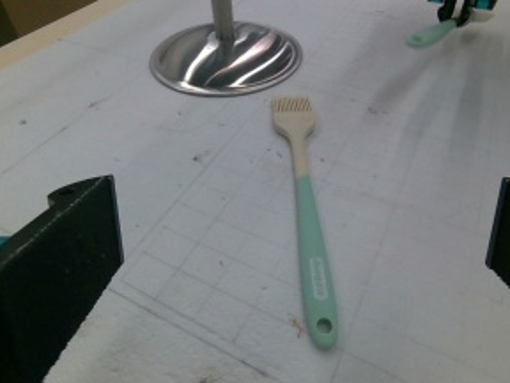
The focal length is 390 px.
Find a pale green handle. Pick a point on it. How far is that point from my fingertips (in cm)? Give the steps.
Where the fingertips would meet: pixel (298, 195), depth ≈ 11.4 cm
Pale green handle: pixel (319, 298), depth ≈ 19.0 cm
Forward = object depth - fingertip depth = 19.0 - 11.4 = 7.6 cm
Right of the fingertips ≈ 1.7 cm
Down from the fingertips ≈ 5.6 cm
Total distance = sqrt(forward^2 + right^2 + down^2) = sqrt(7.6^2 + 1.7^2 + 5.6^2) = 9.6 cm
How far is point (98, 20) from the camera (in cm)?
44.8
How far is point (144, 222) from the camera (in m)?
0.23
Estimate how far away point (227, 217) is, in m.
0.24
